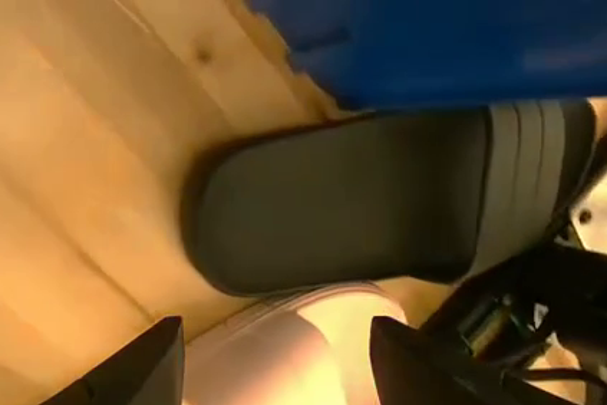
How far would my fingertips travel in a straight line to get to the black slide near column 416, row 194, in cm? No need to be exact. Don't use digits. Sixteen centimetres.
